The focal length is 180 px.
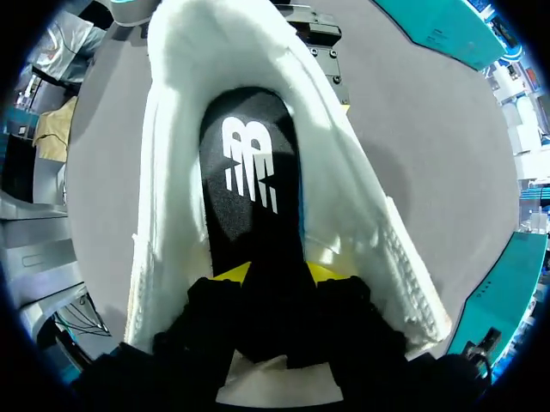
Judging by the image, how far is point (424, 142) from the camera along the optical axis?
13.7 cm

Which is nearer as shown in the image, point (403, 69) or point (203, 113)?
point (203, 113)

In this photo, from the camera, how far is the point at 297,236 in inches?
4.07

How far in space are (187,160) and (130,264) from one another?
16.1cm

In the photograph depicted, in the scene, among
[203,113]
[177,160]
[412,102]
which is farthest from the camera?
[412,102]

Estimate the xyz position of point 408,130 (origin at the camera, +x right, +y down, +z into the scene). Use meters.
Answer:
(0.129, -0.067, 0.138)

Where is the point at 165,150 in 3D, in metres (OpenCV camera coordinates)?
(-0.046, -0.019, 0.062)

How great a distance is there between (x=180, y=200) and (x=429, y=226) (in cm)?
20.9

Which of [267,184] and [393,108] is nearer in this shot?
[267,184]

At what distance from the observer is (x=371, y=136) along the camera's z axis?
139 millimetres

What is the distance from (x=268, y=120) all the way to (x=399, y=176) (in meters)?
0.12

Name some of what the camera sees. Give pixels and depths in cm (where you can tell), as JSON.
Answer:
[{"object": "black insole", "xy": [250, 172], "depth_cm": 10.2}, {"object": "white-lined shoe", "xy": [352, 180]}]

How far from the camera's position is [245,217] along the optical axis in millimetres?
103

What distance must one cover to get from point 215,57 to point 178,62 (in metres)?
0.02

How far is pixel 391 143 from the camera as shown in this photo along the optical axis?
138 mm

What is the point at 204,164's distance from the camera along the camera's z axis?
0.10 metres

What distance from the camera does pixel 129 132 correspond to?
0.469 feet

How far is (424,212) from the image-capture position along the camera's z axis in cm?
13.7
